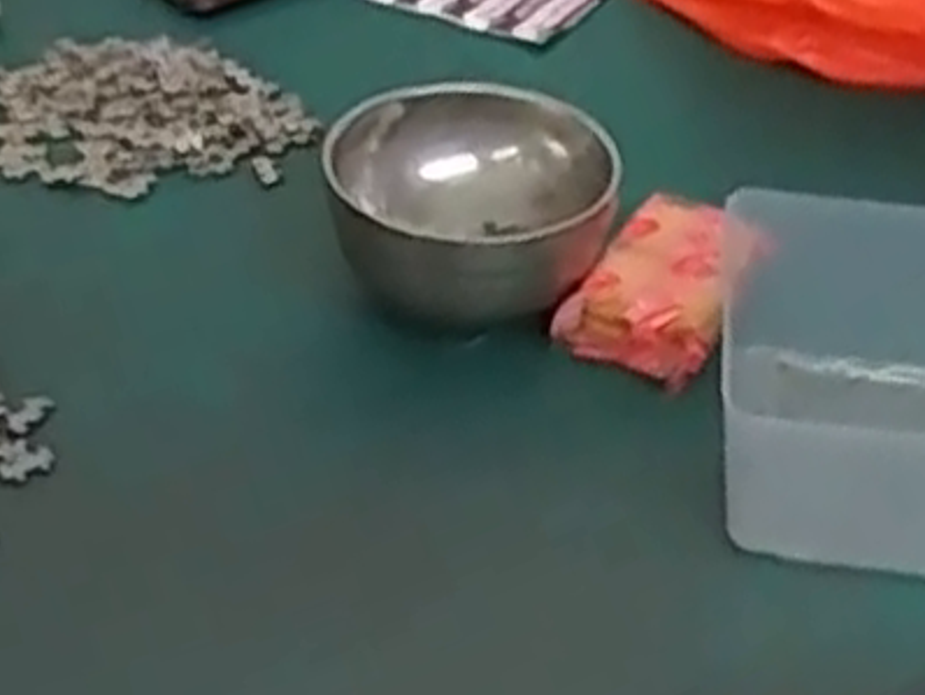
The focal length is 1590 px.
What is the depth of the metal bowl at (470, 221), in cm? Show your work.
Edge pixels: (327, 202), (620, 202)
Real span ≈ 11.2 cm
Span in the image = 620 - 327 = 293 px
Distance = focal length × real span / span in the image = 1590 × 11.2 / 293 = 60.8 cm
